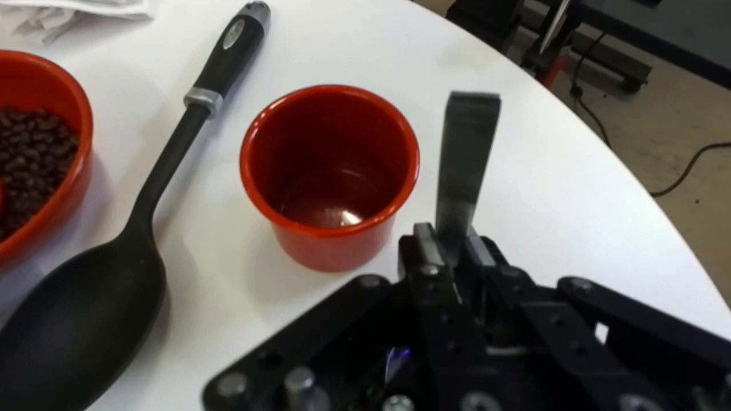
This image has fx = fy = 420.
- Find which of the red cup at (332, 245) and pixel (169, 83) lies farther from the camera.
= pixel (169, 83)
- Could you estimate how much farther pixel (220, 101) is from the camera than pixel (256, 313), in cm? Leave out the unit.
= 4.5
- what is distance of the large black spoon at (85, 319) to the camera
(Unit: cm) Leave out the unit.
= 23.0
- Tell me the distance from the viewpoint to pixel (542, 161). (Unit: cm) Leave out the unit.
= 31.2
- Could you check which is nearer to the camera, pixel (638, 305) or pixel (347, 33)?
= pixel (638, 305)
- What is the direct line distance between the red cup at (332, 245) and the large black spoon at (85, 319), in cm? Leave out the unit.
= 14.4
